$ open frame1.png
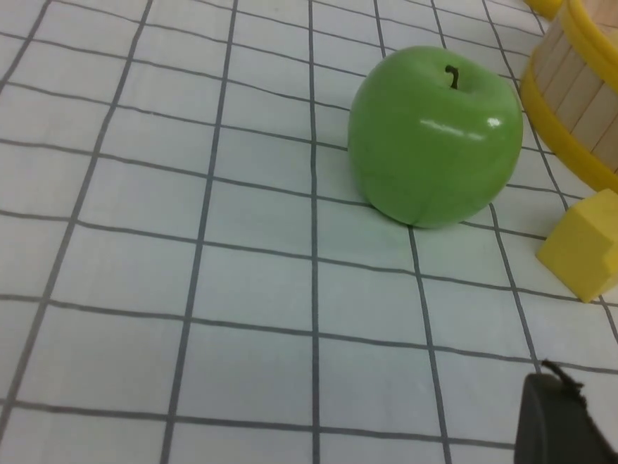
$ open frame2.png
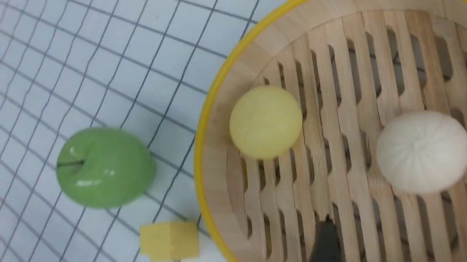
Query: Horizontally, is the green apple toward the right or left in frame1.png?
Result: Right
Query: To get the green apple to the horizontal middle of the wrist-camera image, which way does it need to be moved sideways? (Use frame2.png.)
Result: Right
